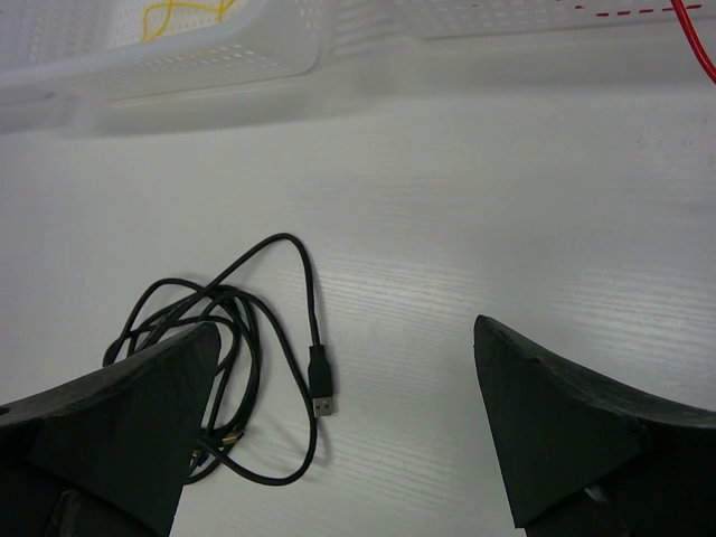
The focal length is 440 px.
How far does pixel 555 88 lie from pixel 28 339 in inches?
21.39

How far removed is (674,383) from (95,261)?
0.48 meters

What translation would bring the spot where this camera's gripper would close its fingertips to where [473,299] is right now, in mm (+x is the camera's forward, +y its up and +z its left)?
(124, 2, -75)

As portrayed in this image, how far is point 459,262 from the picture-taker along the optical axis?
0.28 m

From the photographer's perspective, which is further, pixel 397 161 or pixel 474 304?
pixel 397 161

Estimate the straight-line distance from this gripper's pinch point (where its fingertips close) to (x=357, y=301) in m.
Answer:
0.16

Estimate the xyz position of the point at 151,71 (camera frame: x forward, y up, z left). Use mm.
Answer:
(328, 151, 156)

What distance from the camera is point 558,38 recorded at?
10.72 inches

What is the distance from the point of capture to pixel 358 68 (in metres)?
0.33

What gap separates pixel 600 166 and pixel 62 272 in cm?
49.5

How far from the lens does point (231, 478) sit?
331 mm

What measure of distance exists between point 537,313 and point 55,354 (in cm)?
45.4

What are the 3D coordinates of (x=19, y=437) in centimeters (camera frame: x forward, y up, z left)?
(6.3, -2.4, 4.9)

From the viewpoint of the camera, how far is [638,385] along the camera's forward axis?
23.0 cm

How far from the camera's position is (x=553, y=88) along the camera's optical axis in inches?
10.63

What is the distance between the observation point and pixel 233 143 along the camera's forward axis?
376 millimetres

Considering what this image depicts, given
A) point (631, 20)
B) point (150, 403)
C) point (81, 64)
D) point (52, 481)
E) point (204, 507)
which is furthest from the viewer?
point (204, 507)

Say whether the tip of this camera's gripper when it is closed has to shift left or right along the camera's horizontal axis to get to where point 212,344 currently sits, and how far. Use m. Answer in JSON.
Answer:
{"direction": "left", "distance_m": 0.042}

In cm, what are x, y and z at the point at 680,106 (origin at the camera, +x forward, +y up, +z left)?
(24.0, 9.1, -17.6)

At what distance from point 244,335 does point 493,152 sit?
0.710ft

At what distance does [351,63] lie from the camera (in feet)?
1.10

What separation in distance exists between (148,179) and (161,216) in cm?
4.5

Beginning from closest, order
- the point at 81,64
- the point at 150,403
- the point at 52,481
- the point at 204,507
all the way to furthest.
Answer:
the point at 52,481
the point at 150,403
the point at 81,64
the point at 204,507

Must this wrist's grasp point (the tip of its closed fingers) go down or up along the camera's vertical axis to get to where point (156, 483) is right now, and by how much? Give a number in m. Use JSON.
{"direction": "down", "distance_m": 0.031}

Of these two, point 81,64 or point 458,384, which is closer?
point 458,384

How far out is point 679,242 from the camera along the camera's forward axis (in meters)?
0.23
